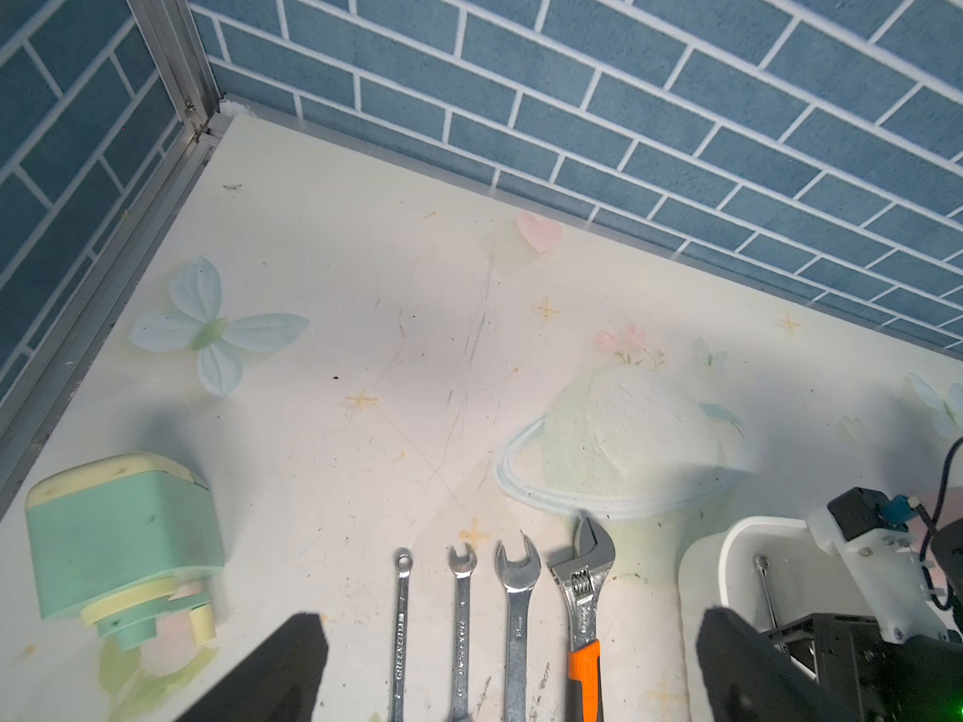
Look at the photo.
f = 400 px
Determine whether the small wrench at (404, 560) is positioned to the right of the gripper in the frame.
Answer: no
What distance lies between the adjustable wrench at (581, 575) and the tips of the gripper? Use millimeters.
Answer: Estimated at 244 mm.
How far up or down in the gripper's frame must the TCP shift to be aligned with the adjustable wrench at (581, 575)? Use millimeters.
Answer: Shift 179 mm down.
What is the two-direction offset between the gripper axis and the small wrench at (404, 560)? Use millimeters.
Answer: Go 77 mm left and 153 mm down.
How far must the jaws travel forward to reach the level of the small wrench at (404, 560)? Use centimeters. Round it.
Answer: Roughly 15 cm.
